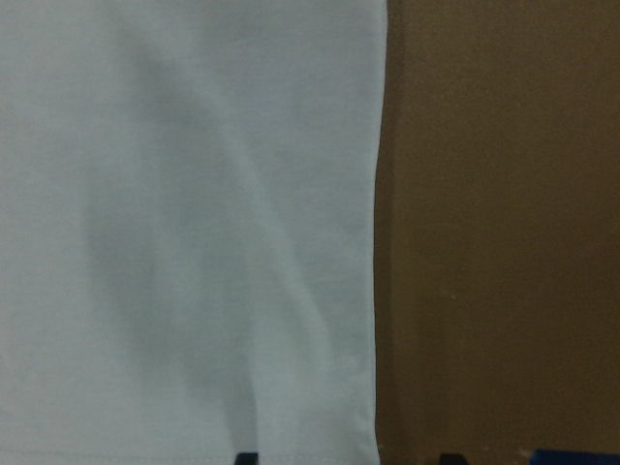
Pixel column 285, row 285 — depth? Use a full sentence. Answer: The estimated depth of pixel column 285, row 285 from the camera is 15.9 centimetres.
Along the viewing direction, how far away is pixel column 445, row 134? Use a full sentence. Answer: Along the camera's viewing axis, pixel column 445, row 134 is 15.3 centimetres out.
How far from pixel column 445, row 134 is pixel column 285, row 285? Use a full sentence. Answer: A straight line from pixel column 285, row 285 to pixel column 445, row 134 would be 7.6 centimetres long.
